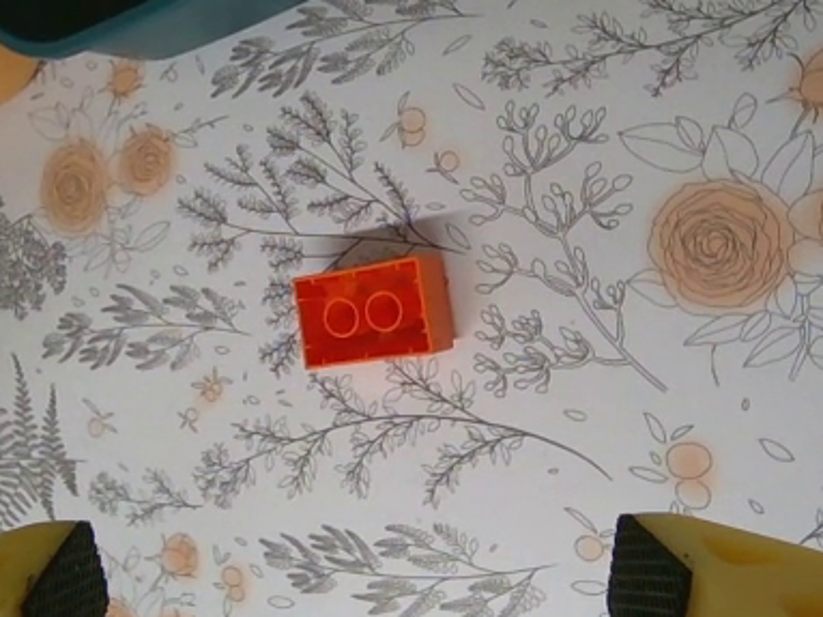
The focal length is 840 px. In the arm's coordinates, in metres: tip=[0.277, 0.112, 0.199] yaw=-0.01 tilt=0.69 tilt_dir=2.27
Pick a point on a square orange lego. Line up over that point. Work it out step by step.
Square orange lego: at (374, 312)
Where the gripper would land: (640, 383)
Error right in the image ≈ -0.079 m
Error up in the image ≈ 0.023 m
Image right, in the arm's axes = (cos(yaw), sin(yaw)) = (cos(-0.01), sin(-0.01)) = (1.000, -0.010)
Image up, in the arm's axes = (-sin(yaw), cos(yaw)) = (0.010, 1.000)
Move = error right × image right + error up × image up = -0.079 × (1.000, -0.010) + 0.023 × (0.010, 1.000) = (-0.079, 0.024) m
Goal = tip + move = (0.277, 0.112) + (-0.079, 0.024) = (0.198, 0.136) m
Length of the move = √((-0.079)² + 0.024²) = 0.083 m
Lined up already (within 0.02 m)? 0.083 ≥ 0.02, so no
